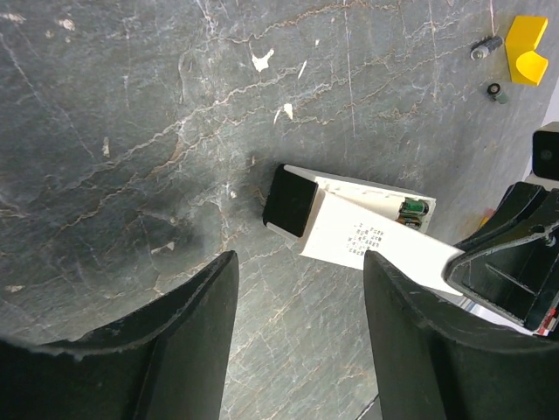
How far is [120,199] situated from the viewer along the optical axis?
0.397 feet

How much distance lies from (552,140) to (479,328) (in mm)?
275

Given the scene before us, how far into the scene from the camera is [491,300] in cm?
24.7

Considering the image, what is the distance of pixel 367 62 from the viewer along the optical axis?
186 mm

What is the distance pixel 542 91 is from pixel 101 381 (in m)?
0.614

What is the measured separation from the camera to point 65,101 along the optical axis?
101 millimetres

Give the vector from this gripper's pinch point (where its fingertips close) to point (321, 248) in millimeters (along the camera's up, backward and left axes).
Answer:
(3, -13, -10)

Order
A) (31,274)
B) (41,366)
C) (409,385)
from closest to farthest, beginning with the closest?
(41,366), (409,385), (31,274)

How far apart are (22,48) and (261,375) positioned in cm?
19.2

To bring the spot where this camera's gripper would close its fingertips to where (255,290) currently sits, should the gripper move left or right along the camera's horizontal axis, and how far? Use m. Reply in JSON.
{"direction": "left", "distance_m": 0.020}

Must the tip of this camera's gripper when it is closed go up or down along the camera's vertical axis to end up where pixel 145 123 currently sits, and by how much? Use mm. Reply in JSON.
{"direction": "up", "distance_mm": 45}

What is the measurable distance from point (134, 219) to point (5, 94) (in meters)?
0.049

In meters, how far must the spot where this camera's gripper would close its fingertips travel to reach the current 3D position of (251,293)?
0.047

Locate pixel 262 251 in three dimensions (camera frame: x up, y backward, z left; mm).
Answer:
(-20, -180, 8)

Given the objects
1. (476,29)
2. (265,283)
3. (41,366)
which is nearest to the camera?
(41,366)

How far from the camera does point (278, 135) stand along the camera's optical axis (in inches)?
6.29

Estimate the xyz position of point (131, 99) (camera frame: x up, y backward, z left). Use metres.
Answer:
(0.032, -0.112, 0.043)

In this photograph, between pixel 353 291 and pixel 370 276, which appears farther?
pixel 353 291

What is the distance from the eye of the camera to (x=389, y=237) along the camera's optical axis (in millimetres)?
185

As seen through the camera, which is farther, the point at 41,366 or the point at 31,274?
the point at 31,274

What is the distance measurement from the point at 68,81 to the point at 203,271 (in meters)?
0.064

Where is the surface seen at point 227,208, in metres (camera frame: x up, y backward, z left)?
(0.000, -0.155, 0.021)

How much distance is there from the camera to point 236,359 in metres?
0.196

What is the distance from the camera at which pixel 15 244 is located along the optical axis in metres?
0.105

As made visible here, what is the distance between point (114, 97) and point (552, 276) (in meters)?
0.280

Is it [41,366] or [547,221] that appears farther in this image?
[547,221]

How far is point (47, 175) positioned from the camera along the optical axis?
0.342 ft
